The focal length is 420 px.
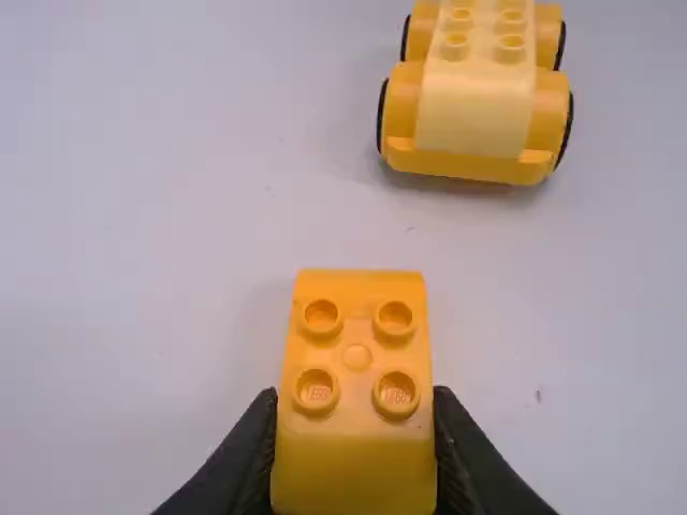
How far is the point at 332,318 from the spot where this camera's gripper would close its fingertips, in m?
0.022

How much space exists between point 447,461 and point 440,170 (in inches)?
3.59

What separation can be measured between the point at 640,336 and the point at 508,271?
0.038 m

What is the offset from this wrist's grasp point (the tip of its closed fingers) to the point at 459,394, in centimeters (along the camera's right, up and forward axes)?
(2.7, 0.1, 1.1)

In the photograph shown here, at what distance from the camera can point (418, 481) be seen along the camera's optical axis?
79mm

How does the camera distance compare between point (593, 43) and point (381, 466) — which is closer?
point (381, 466)

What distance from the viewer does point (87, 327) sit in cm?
12.4

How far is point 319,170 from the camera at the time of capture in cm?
15.8

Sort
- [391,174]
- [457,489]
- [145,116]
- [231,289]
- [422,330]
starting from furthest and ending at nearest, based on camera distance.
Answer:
[145,116], [391,174], [231,289], [422,330], [457,489]

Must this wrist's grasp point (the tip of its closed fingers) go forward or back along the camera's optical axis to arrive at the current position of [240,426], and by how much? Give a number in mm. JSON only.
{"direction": "back", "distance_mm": 21}

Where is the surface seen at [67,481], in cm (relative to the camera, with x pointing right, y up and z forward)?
(-6.9, -5.3, 10.0)

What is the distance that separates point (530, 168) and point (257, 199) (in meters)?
0.092

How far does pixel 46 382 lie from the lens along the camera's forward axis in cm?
11.5

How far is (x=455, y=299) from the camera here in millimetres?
122

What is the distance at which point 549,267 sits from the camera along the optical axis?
0.126 meters

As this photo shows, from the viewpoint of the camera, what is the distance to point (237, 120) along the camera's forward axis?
0.180 meters

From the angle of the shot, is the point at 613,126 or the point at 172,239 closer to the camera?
the point at 172,239

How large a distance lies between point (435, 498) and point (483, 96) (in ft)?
0.339

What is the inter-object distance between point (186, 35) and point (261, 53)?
51mm

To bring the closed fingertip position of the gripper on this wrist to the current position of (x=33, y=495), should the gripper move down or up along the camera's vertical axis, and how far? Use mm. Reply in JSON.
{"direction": "down", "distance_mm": 21}

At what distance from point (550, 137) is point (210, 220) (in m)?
0.113

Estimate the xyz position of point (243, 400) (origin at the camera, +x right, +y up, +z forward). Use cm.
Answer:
(-2.8, -3.6, 10.8)

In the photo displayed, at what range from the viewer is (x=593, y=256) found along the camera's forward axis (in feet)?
0.419

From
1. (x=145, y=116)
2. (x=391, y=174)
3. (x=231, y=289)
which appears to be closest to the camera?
(x=231, y=289)

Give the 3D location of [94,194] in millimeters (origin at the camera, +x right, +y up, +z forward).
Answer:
(-98, 25, 158)

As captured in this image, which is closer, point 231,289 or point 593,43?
point 231,289

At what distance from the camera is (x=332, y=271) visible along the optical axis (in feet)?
0.331
